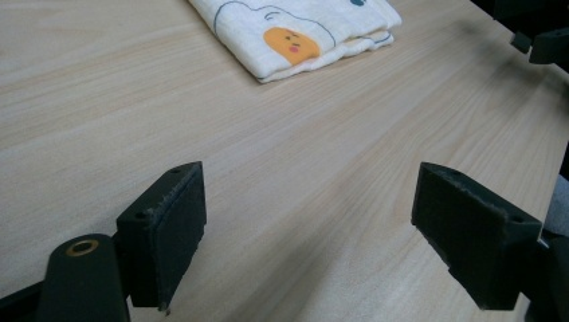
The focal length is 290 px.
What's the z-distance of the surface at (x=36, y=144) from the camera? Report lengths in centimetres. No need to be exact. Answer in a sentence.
The surface at (x=36, y=144) sits about 11 centimeters away.
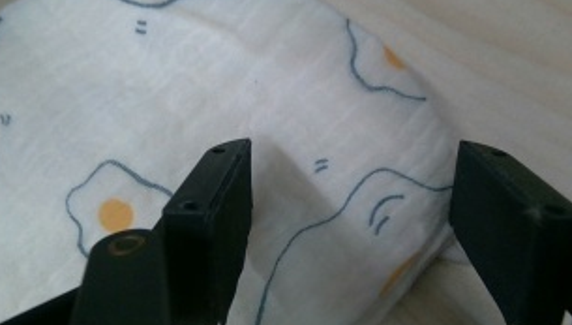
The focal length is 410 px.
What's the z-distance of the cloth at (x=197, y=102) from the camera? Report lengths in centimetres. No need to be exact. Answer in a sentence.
The cloth at (x=197, y=102) sits about 11 centimeters away.
